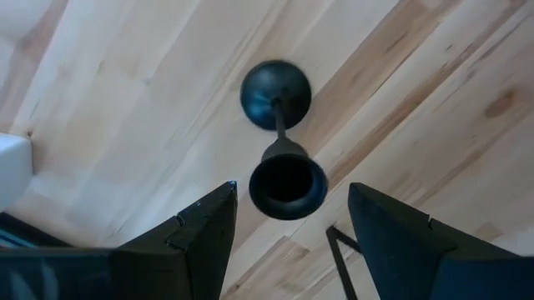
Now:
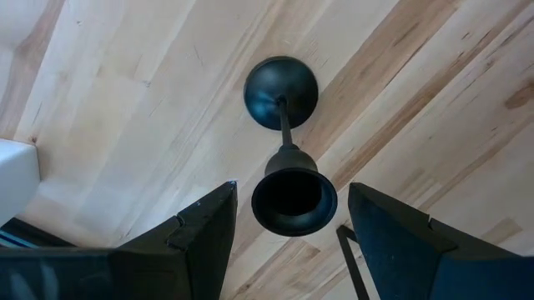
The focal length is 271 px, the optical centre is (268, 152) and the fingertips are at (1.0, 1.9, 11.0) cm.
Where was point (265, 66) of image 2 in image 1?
[262, 68]
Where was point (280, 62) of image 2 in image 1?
[276, 66]
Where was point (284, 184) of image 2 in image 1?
[279, 170]
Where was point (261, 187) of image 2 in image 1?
[258, 172]
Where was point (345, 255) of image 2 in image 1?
[334, 256]
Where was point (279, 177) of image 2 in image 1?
[274, 162]
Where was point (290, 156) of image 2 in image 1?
[284, 145]
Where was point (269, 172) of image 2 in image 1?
[265, 159]
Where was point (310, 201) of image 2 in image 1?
[303, 187]
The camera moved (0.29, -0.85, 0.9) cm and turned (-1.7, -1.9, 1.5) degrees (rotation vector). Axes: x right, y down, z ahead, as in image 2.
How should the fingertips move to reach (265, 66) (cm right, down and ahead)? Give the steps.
Match in image 1: (262, 68)
Lens distortion: small
Without the rotation = (262, 68) rotated by (1.7, 1.9, -1.5) degrees = (269, 59)
Shift in y = 59 − 66 = -7 px, too small to triangulate
Estimated depth ≈ 23.7 cm
Right of the camera = (x − centre x) × depth ÷ focal length = (265 − 268) × 23.7 ÷ 271 = -0.3 cm
Down from the camera = (y − centre y) × depth ÷ focal length = (66 − 152) × 23.7 ÷ 271 = -7.5 cm
Offset = (right, down, depth) − fingertips = (-0.3, -7.5, 23.7) − (1.0, 1.9, 11.0) = (-1.3, -9.4, 12.7) cm
Between the fingers? no
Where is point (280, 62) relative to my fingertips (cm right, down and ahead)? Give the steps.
Match in image 1: (276, 66)
Lens distortion: small
Without the rotation = (276, 66) rotated by (1.7, 1.9, -1.5) degrees = (283, 57)
Shift in y = 57 − 62 = -5 px, too small to triangulate
Estimated depth ≈ 23.6 cm
Right of the camera = (x − centre x) × depth ÷ focal length = (280 − 268) × 23.6 ÷ 271 = 1.0 cm
Down from the camera = (y − centre y) × depth ÷ focal length = (62 − 152) × 23.6 ÷ 271 = -7.8 cm
Offset = (right, down, depth) − fingertips = (1.0, -7.8, 23.6) − (1.0, 1.9, 11.0) = (0.0, -9.7, 12.6) cm
Between the fingers? no
